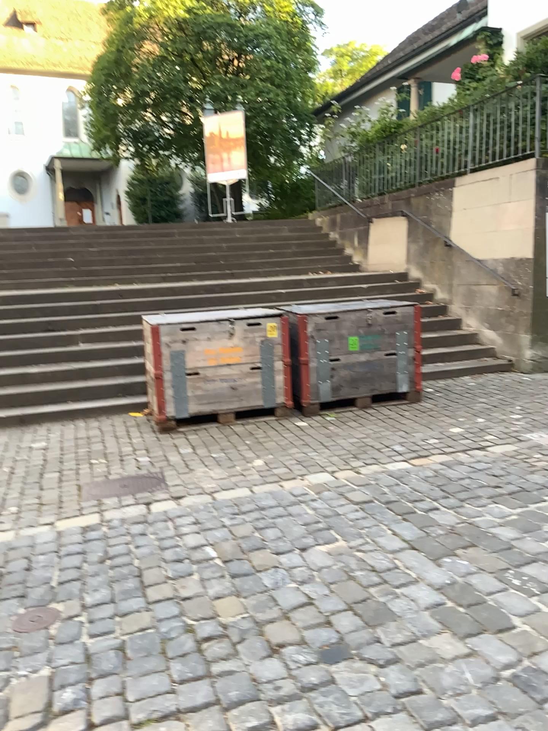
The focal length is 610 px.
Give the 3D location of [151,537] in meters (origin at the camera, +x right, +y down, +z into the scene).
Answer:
(-0.62, 0.92, 3.11)

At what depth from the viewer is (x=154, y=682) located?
6.59 feet

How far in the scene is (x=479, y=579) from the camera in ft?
8.22

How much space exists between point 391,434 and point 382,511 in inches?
60.2

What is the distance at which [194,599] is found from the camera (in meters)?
2.49

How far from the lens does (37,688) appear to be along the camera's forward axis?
6.57 ft

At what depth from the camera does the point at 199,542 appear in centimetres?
301

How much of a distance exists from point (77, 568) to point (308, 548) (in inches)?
42.8

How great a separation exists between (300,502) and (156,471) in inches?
44.4

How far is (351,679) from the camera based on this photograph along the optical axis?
1954 millimetres

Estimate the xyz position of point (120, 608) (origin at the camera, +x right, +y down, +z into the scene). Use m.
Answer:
(-0.62, 1.02, 2.46)

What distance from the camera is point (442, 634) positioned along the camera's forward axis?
2.16 metres

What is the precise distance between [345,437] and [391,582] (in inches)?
87.3

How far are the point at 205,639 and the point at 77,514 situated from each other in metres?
1.54

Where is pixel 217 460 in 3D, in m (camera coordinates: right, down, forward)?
(-0.39, 0.72, 4.28)

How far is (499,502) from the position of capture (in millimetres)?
3305

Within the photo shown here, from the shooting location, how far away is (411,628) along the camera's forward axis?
221 cm
